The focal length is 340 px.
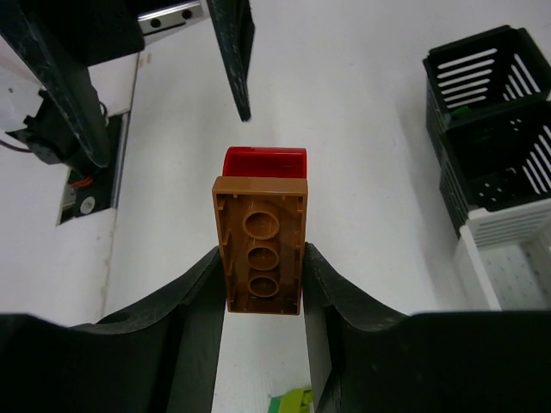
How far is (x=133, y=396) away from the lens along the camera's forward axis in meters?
0.058

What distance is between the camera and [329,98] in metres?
0.473

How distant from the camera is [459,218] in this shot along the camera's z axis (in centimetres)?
31.2

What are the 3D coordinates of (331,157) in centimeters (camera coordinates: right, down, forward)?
(6.9, -6.6, 43.5)

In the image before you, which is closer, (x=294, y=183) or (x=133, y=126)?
(x=294, y=183)

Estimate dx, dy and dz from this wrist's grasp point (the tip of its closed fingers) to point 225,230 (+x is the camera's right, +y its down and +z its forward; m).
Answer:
(-0.014, -0.011, -0.025)

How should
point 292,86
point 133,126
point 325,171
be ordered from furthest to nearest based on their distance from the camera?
point 133,126
point 292,86
point 325,171

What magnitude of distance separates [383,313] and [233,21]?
15.0 centimetres

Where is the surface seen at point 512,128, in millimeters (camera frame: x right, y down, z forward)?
(204, -70, 291)

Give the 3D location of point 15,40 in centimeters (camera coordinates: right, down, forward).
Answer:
(-11.7, -7.5, 15.0)

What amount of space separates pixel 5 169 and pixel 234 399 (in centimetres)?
69.3

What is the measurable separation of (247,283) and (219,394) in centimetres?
29.5

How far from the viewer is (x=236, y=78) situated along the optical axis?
0.553 feet

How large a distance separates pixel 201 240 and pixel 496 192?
0.350 meters

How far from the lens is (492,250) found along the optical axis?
32.5 cm

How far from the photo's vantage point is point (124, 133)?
0.608 metres

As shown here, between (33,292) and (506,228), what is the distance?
0.640m

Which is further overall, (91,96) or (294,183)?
(91,96)

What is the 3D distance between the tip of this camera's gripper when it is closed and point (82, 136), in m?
0.107

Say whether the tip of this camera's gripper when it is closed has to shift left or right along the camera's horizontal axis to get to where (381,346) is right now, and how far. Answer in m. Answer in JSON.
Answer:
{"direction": "right", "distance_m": 0.019}

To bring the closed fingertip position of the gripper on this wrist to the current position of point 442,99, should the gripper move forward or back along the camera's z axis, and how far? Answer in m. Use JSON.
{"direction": "forward", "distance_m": 0.145}

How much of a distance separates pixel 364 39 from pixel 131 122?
16.60 inches

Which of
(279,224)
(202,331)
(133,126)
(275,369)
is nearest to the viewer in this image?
(202,331)

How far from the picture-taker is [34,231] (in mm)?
591

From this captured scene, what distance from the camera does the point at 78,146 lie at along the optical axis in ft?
1.737

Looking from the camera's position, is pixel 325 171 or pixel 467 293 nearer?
pixel 467 293

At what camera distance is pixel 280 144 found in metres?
0.473
